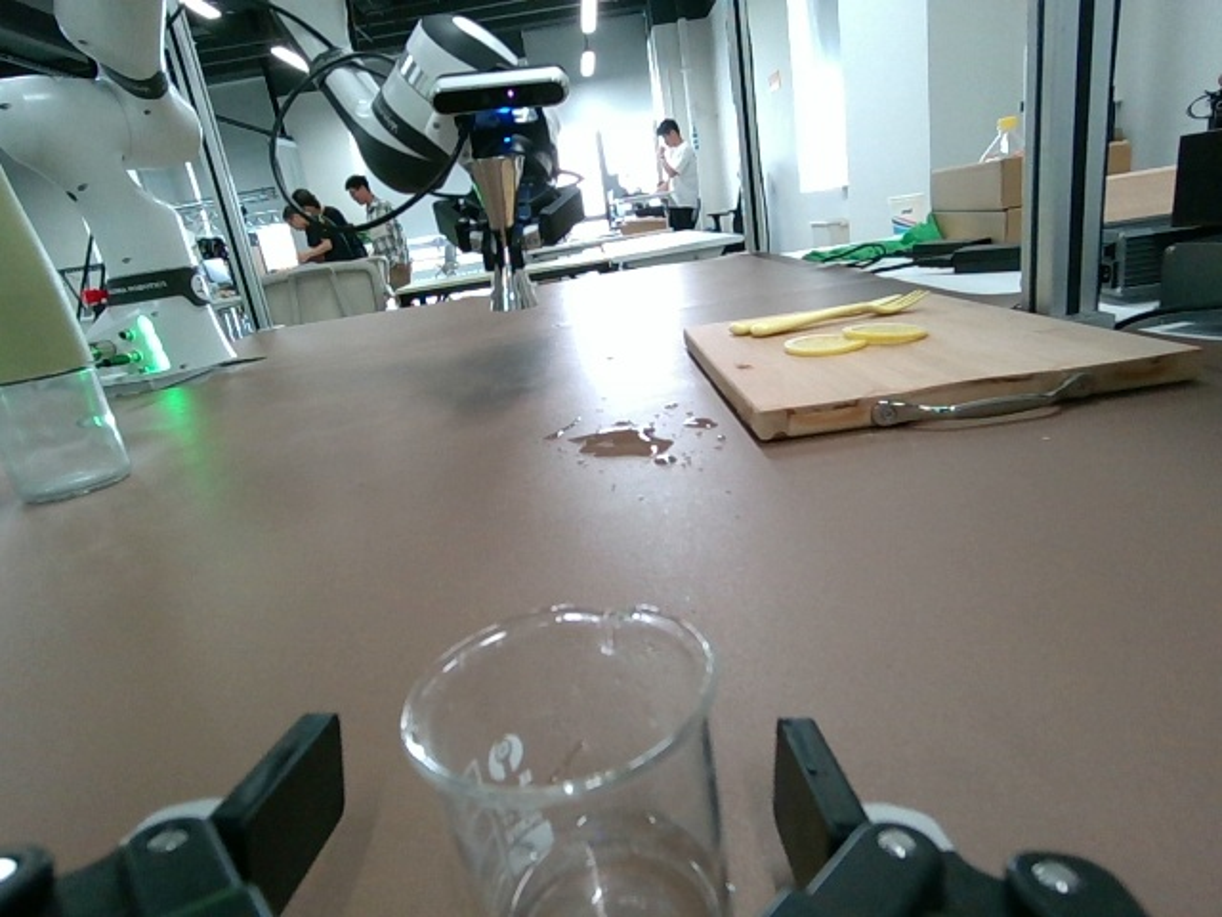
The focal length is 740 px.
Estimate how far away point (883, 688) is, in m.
0.19
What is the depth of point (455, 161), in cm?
63.5
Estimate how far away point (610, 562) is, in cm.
28.7
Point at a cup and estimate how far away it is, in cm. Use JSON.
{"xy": [558, 730], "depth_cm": 17.9}
